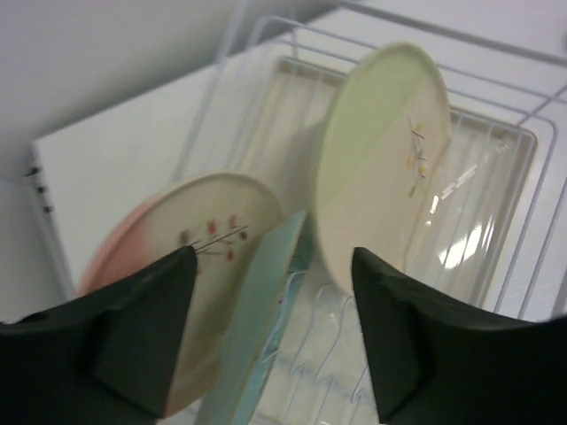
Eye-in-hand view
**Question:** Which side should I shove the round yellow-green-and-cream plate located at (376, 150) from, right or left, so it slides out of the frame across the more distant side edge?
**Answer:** Right.

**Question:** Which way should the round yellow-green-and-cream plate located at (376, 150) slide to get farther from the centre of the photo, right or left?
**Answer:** Right.

